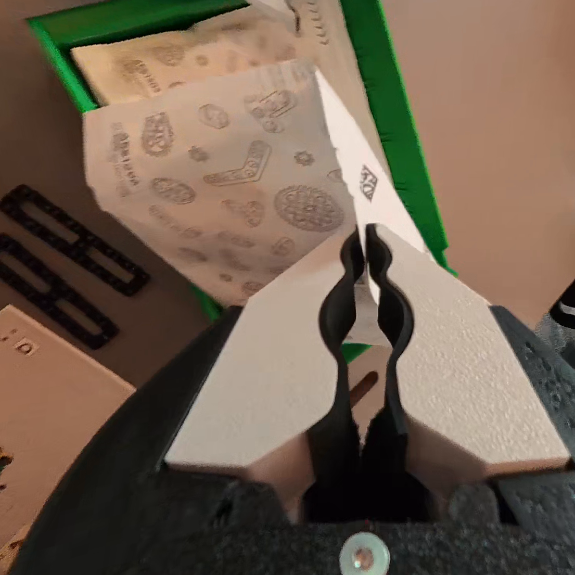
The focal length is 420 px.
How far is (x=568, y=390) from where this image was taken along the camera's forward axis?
0.221 ft

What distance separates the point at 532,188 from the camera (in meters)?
0.537

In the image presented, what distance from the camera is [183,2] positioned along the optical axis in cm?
28.9

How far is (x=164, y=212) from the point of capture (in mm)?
177

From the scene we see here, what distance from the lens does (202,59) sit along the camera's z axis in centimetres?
31.4

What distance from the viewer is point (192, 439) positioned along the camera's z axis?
7.3 centimetres

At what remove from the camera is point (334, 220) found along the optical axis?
14.9cm

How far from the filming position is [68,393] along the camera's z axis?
0.377 metres

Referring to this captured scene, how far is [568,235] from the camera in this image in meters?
0.596
